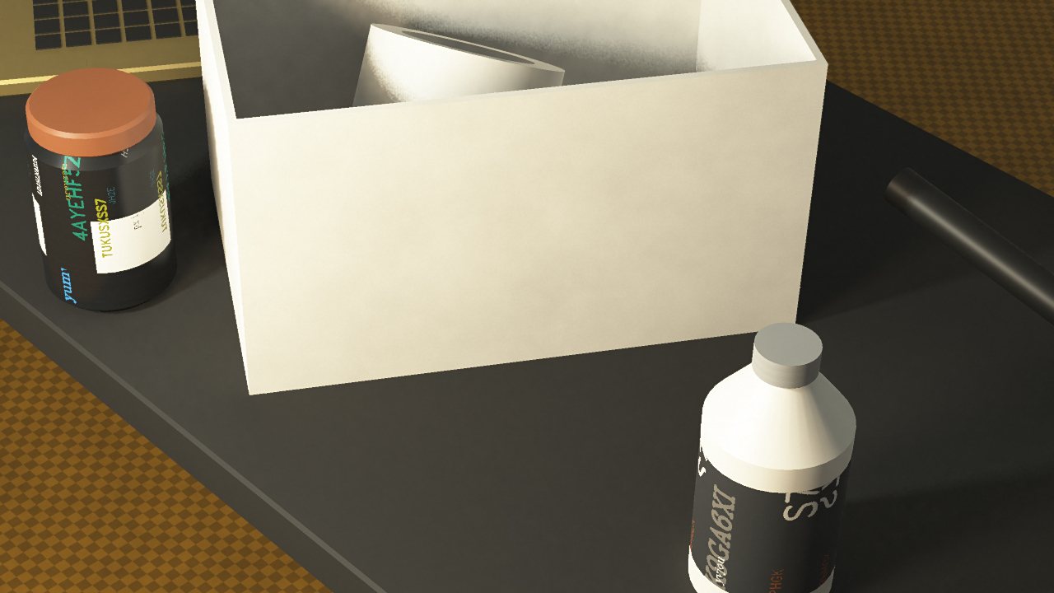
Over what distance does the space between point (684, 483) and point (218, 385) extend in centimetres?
25.2

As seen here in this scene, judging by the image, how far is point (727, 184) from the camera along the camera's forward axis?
43.52 inches

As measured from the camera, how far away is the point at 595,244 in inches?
43.74

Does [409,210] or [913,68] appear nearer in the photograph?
[409,210]

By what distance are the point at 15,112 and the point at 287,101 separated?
194 mm

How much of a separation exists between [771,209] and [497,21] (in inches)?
8.77

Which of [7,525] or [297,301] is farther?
[7,525]

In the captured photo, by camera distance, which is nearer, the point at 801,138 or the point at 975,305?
the point at 801,138

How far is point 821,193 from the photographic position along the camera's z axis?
4.187 feet

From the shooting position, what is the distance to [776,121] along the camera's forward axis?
1.09m

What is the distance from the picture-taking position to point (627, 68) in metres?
1.29

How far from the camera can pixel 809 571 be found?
0.99 metres

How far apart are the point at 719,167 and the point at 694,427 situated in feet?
0.44

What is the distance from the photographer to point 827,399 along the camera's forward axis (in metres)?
0.95

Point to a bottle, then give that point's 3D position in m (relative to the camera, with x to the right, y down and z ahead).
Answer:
(771,472), at (0.108, 0.078, 0.944)

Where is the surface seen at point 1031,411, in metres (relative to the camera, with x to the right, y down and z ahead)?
(0.265, 0.060, 1.126)

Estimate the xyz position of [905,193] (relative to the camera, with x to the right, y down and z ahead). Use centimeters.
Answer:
(20.5, -5.6, 115.9)

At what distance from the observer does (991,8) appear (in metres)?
2.71
